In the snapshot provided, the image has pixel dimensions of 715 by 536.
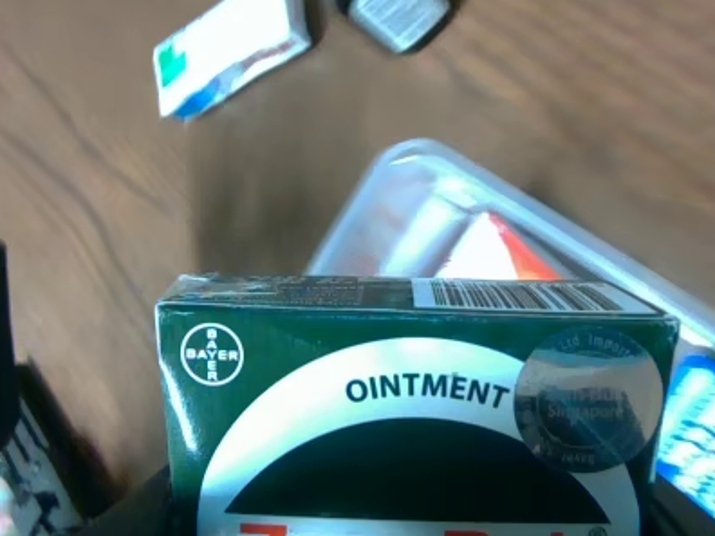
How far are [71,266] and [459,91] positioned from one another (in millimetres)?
373

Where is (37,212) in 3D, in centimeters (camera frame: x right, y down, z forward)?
(-29.2, -5.1, 56.6)

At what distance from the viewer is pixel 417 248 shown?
26.2 centimetres

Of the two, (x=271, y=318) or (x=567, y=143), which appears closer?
(x=271, y=318)

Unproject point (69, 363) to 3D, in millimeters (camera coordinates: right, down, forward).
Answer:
(-239, 80, 509)

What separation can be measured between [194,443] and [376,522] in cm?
2.5

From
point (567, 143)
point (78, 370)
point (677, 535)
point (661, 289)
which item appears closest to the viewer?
point (677, 535)

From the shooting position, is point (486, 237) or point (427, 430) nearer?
point (427, 430)

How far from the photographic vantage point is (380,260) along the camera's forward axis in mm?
255

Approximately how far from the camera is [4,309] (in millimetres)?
249

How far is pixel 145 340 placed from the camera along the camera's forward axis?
1.492 ft

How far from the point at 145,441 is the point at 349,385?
0.42 m

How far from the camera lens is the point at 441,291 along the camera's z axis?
83 millimetres

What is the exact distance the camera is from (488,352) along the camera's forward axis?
70 millimetres

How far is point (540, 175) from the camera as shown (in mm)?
290

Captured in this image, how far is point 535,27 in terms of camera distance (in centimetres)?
30.1

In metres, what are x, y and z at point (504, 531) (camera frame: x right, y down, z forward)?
(0.019, 0.034, 0.074)

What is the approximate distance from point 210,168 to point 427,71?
180 mm

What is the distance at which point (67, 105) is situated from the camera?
1.824 feet

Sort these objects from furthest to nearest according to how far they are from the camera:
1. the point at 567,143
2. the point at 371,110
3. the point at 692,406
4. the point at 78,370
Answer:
the point at 78,370, the point at 371,110, the point at 567,143, the point at 692,406

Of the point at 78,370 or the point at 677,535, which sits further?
the point at 78,370

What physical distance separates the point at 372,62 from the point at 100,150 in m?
0.28
